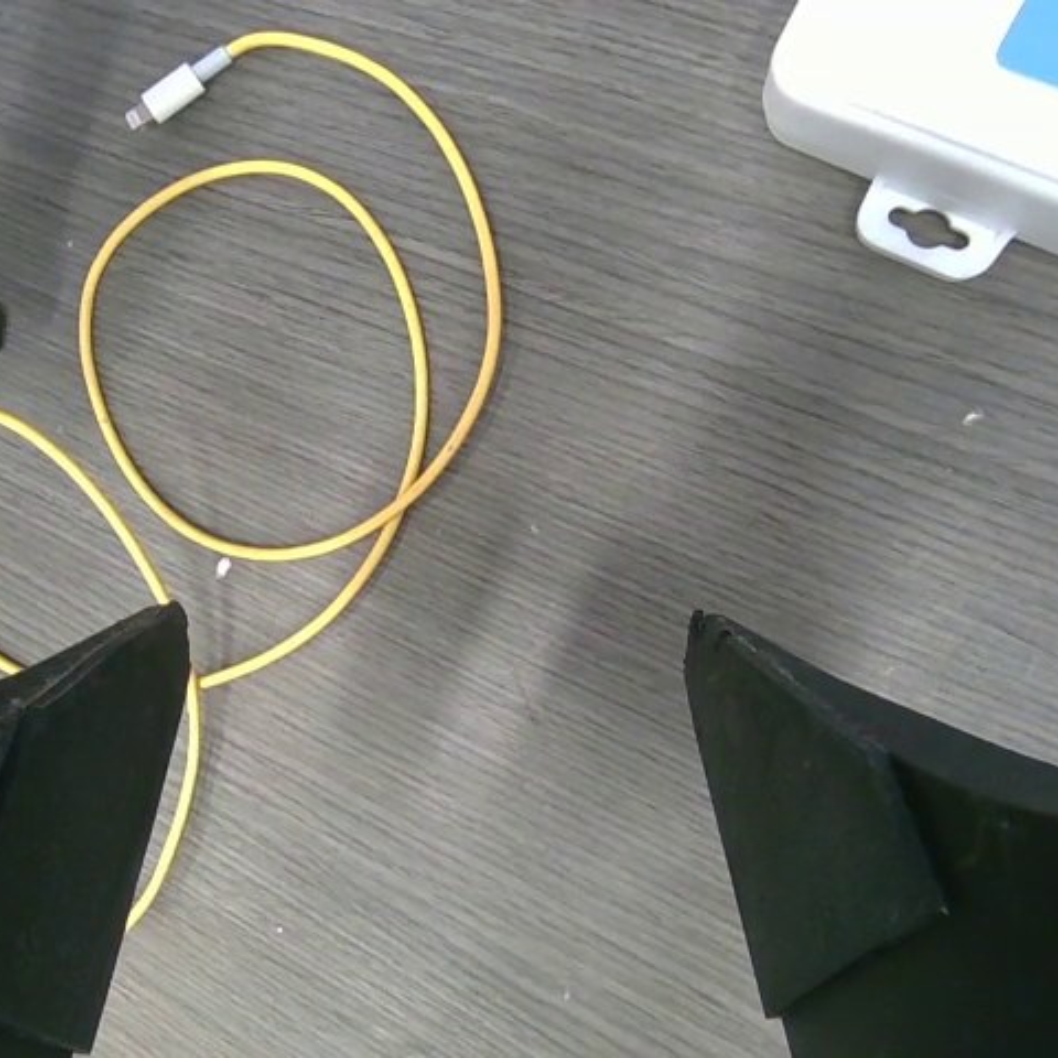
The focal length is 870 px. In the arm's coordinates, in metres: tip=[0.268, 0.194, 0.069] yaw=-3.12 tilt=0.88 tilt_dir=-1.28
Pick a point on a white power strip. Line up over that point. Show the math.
White power strip: pixel (995, 115)
Spot straight below the gripper: (505, 598)
Offset right in the picture ≈ 0.089 m
Offset up in the picture ≈ 0.086 m
Picture right, in the arm's axes = (cos(yaw), sin(yaw)) = (cos(-3.12), sin(-3.12)) = (-1.000, -0.022)
Picture up, in the arm's axes = (-sin(yaw), cos(yaw)) = (0.022, -1.000)
Move = offset right × picture right + offset up × picture up = 0.089 × (-1.000, -0.022) + 0.086 × (0.022, -1.000) = (-0.087, -0.088) m
Target = tip + move = (0.268, 0.194) + (-0.087, -0.088) = (0.181, 0.106) m
Length of the move = √((-0.087)² + (-0.088)²) = 0.124 m
Lined up before moving (within 0.02 m)? 0.124 ≥ 0.02, so no
